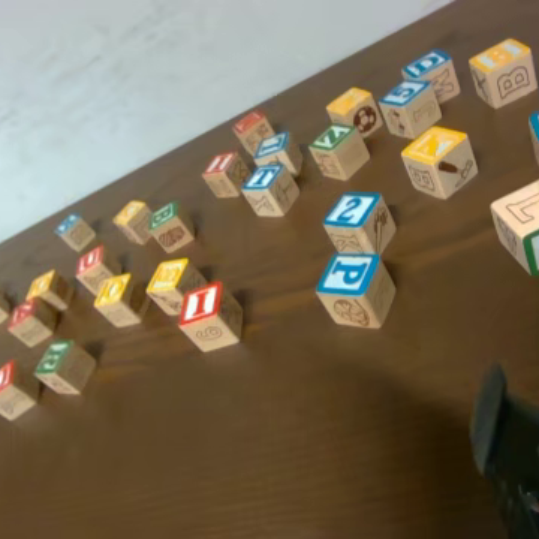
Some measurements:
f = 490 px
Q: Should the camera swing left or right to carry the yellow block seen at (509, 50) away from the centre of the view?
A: left
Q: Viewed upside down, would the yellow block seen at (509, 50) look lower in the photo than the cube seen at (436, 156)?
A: yes
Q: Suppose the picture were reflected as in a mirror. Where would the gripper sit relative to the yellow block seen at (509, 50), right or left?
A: right
